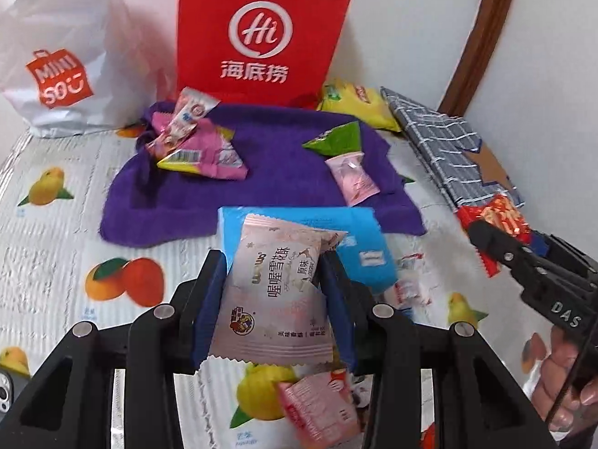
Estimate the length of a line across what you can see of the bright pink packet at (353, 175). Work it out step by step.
True span ≈ 6.4 cm
Edge pixels: (342, 154), (365, 199)
Span in the image = √((365 - 342)² + (199 - 154)²) = 51 px
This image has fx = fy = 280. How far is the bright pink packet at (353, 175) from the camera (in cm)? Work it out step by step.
Distance from the camera = focal length × true span / span in the image = 280 × 6.4 / 51 = 35.1 cm
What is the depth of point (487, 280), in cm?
29.8
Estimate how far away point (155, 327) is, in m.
0.066
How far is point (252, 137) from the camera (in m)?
0.410
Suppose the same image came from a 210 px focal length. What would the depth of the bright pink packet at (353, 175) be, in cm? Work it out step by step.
Distance from the camera = focal length × true span / span in the image = 210 × 6.4 / 51 = 26.4 cm
